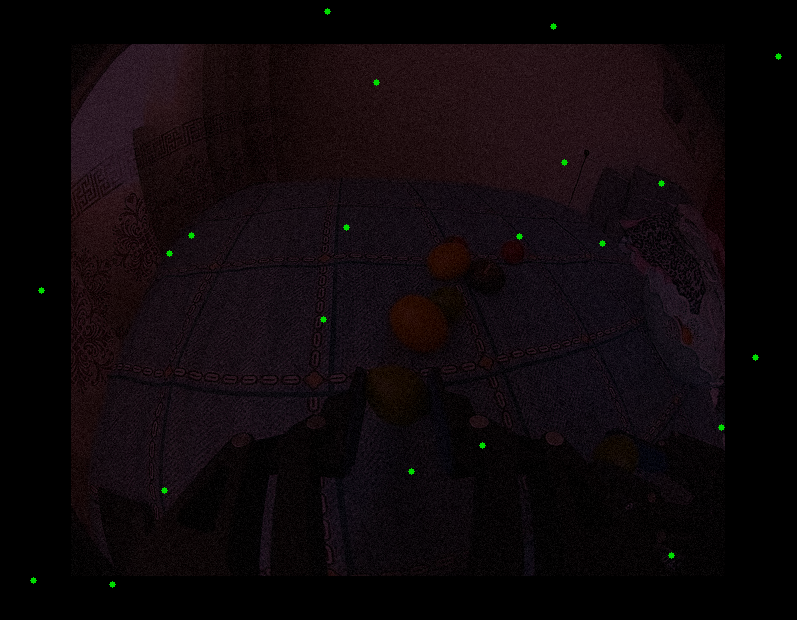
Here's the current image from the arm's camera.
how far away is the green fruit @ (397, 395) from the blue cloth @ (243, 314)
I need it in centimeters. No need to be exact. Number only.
15
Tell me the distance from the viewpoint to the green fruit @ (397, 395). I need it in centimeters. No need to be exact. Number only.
11
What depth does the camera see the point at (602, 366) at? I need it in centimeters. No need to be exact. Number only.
18
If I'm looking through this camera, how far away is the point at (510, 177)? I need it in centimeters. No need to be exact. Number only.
104
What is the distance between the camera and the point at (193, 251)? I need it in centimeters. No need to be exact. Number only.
23
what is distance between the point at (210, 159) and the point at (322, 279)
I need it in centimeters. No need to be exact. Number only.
46
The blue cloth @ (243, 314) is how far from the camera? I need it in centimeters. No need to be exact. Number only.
18
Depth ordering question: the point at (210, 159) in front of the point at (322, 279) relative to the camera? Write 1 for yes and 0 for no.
0
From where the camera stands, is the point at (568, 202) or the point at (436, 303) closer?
point at (436, 303)
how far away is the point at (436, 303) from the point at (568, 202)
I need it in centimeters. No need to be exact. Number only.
153
